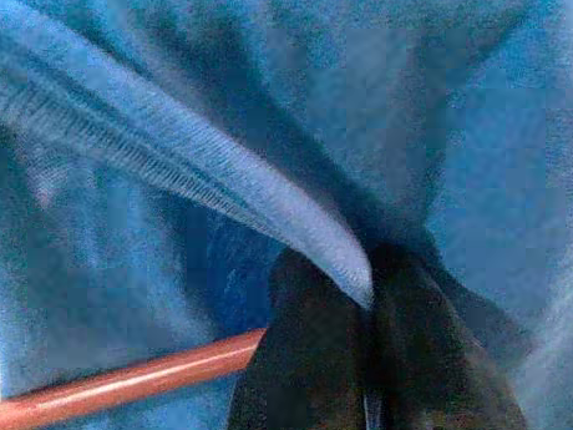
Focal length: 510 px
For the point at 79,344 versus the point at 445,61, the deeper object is the point at 79,344.
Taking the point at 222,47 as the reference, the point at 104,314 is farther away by 1.1 in.
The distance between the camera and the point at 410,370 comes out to 2.4 in.
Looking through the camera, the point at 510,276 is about 3.5 in away.
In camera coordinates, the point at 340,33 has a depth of 2.7 in.
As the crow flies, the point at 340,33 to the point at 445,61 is 0.6 in.
